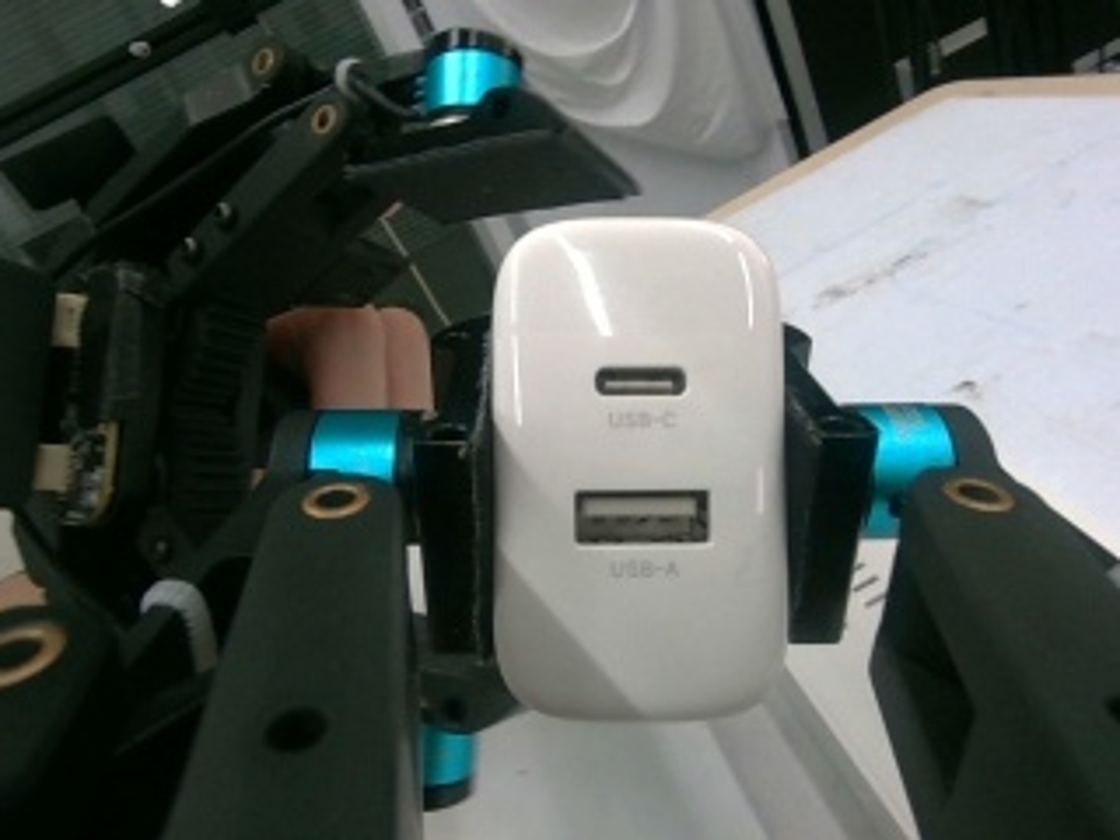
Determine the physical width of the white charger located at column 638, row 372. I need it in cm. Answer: 3.5 centimeters
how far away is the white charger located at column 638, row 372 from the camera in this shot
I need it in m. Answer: 0.094 meters
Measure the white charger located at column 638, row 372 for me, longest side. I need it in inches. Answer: 2.4 inches
